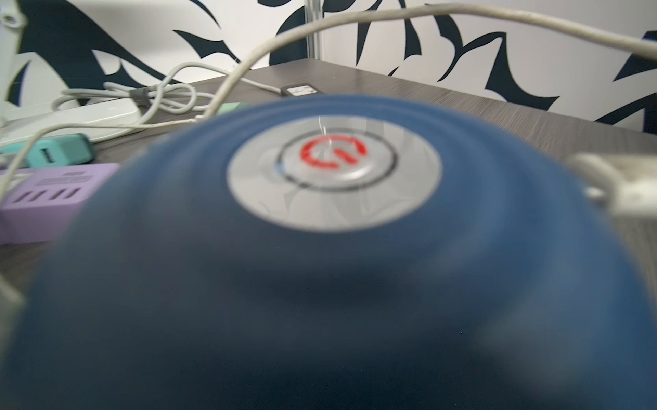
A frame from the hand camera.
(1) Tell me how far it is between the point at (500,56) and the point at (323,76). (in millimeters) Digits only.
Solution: 338
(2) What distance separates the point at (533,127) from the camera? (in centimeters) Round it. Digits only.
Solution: 33
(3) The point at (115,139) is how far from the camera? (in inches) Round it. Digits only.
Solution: 11
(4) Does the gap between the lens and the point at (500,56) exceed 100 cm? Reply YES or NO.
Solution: NO
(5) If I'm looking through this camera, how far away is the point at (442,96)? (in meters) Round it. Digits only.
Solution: 0.42
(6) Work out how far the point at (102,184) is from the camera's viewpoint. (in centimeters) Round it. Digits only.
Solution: 17
